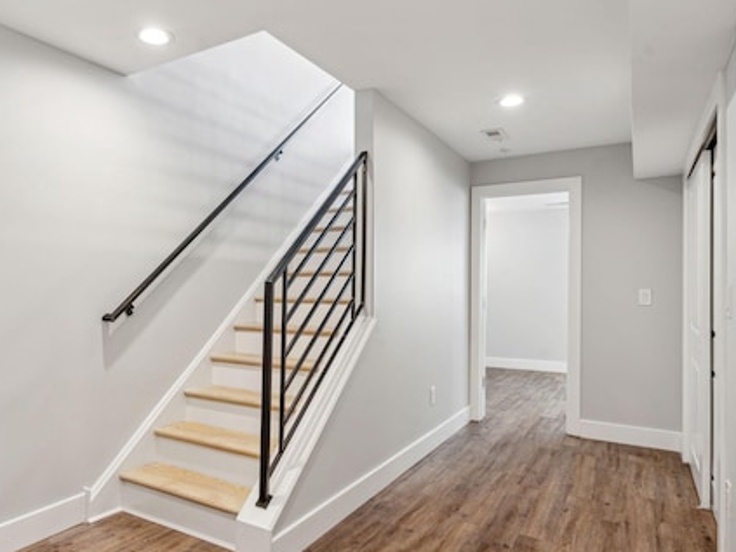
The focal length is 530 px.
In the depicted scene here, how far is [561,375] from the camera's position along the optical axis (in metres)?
7.94

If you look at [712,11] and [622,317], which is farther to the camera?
[622,317]

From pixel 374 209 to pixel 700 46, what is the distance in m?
1.59

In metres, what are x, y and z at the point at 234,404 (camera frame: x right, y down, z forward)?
(-0.74, 0.70, 2.78)

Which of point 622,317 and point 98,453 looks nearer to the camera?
point 98,453

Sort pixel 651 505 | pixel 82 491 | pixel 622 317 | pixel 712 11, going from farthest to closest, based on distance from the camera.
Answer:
pixel 622 317, pixel 651 505, pixel 82 491, pixel 712 11

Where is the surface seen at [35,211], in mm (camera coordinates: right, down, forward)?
(-1481, -289, 2187)

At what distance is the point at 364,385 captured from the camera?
2921 mm

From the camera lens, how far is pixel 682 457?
4.01 m

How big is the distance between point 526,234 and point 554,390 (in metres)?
2.86

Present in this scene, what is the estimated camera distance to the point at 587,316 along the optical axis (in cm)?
455

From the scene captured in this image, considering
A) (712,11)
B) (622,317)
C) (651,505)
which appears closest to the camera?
(712,11)

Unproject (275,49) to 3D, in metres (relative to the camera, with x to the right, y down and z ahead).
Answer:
(-0.68, -1.64, 3.84)

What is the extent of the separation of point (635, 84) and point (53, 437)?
3042mm

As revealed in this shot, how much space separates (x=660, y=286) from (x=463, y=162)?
5.88ft

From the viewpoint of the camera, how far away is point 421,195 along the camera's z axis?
12.6 feet

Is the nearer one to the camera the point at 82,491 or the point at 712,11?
the point at 712,11

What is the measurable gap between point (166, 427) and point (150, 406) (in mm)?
147

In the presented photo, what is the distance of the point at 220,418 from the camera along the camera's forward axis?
283 centimetres

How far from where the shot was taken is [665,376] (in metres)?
4.30

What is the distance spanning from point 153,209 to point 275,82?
61.4 inches

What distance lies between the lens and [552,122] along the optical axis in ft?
12.6

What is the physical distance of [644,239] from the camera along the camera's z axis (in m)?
4.39
